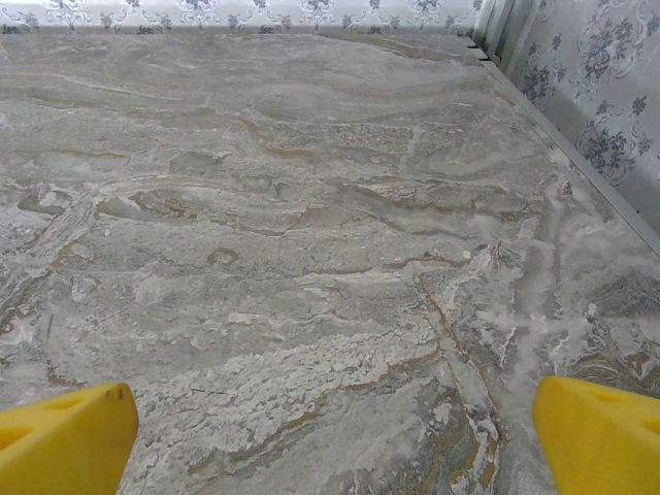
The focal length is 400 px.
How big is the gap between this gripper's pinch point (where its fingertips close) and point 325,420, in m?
0.064

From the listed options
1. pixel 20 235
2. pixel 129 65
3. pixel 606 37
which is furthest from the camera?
pixel 606 37

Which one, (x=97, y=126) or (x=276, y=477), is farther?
(x=97, y=126)

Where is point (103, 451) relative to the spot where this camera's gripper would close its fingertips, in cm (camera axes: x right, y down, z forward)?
(-4.8, 0.7, -1.1)

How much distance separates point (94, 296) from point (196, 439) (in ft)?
0.267

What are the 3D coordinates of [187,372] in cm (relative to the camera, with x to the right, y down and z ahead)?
(-5.7, 4.9, 15.8)

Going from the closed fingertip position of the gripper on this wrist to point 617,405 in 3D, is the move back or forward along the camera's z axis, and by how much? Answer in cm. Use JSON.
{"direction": "back", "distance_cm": 1.8}

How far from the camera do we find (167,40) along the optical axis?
0.348 metres

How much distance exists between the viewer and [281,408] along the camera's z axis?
0.151 meters

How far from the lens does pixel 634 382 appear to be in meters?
0.169

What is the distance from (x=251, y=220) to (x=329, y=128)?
0.101 meters

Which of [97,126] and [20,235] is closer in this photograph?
[20,235]

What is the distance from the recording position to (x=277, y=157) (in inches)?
9.87

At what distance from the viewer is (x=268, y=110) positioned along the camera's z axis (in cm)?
28.6

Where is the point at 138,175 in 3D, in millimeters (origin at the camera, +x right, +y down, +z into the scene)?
(-111, -41, 230)

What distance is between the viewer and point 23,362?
0.155 m

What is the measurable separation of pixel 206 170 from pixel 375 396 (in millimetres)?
160

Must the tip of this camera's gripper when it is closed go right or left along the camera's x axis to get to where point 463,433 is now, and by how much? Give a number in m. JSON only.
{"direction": "right", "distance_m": 0.049}

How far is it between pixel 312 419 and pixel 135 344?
0.257 feet

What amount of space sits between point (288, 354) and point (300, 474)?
1.78 inches

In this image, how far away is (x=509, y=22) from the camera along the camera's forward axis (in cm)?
42.6

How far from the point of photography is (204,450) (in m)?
0.140

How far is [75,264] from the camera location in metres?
0.187

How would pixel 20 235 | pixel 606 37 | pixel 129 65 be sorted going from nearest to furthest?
pixel 20 235 → pixel 129 65 → pixel 606 37

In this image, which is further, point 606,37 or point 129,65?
point 606,37

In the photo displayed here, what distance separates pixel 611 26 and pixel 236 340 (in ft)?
1.264

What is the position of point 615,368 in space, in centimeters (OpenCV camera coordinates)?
(12.3, 5.2, 17.3)
